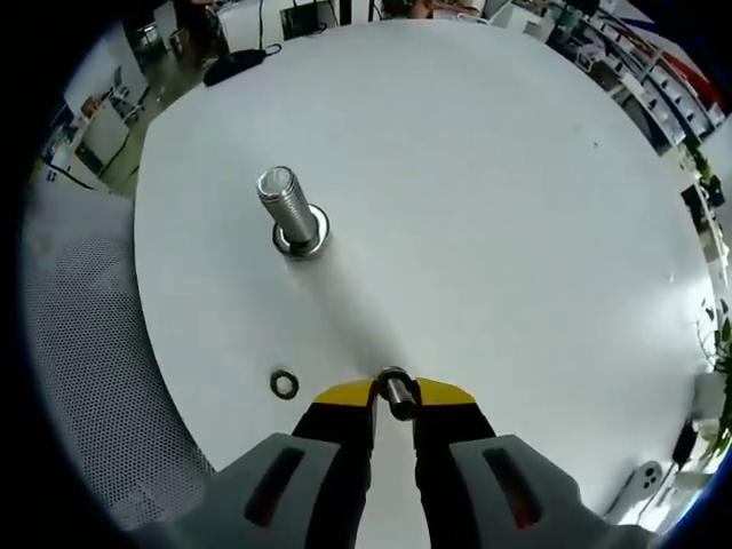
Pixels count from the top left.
1. Tell me the distance from the viewpoint to the table at (492, 206). Give it in centimeters.
About 17.3 cm
2. Tell me the distance from the viewpoint to the threaded stud at (286, 206). Give it in centimeters.
About 10.1 cm
3. Tell me the distance from the viewpoint to the surface at (558, 156). Give it in centimeters.
About 20.4 cm
4. Tell me the distance from the viewpoint to the surface at (544, 181). Give it in centimeters.
About 18.8 cm
5. Tell me the distance from the viewpoint to the surface at (423, 239). Give it in centimeters.
About 16.1 cm
6. Tell me the distance from the viewpoint to the surface at (304, 140). Give it in centimeters.
About 18.2 cm
